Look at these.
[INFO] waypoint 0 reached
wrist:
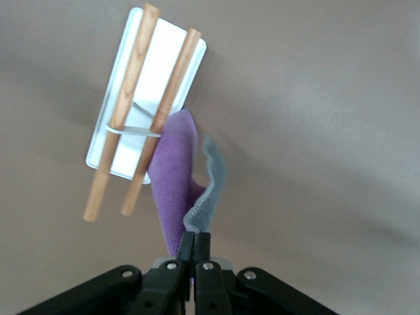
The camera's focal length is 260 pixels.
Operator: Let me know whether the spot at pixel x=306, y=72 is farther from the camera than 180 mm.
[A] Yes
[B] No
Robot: A
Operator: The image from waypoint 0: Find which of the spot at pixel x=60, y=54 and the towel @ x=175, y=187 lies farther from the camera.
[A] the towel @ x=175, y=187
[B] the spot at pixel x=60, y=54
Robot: B
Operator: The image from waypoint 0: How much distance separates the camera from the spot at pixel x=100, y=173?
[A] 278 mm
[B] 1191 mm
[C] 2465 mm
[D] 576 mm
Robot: A
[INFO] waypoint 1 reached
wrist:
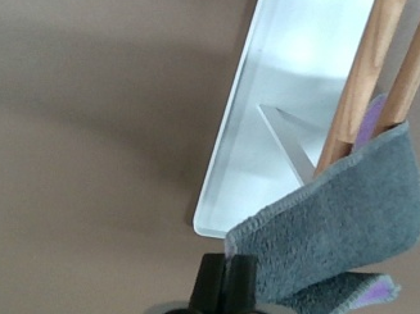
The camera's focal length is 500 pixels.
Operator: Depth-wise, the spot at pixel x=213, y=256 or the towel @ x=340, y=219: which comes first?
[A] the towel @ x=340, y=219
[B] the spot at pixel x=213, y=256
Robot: B
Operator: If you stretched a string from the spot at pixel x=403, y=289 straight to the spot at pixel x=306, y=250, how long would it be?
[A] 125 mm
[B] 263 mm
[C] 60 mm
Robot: B
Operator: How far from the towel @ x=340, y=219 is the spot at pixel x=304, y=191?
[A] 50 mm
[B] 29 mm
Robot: B
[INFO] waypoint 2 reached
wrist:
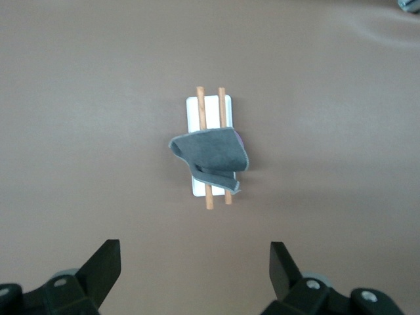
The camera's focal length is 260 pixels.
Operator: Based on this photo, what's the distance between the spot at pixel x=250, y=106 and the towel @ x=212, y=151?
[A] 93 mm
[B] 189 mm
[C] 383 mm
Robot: B
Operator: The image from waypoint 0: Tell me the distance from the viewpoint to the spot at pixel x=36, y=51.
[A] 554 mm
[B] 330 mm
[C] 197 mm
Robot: B
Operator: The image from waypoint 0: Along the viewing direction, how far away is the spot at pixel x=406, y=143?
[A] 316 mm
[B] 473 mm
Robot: B
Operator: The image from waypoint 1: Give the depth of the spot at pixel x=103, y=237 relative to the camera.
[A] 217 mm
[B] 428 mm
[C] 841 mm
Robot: B
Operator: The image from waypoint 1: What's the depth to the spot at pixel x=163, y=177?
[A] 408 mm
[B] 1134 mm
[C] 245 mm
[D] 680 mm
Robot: A
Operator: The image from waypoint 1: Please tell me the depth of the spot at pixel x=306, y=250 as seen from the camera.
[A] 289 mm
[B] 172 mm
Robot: A
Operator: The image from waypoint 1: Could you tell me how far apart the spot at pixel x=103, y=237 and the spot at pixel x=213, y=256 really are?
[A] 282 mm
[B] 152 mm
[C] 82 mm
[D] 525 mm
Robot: A
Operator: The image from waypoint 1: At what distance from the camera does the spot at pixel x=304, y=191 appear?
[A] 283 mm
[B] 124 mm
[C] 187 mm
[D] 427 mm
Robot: A
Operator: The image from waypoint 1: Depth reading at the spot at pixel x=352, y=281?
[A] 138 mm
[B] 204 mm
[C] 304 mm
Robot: C
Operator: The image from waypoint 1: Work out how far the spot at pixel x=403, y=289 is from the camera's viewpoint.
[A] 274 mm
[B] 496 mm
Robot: B
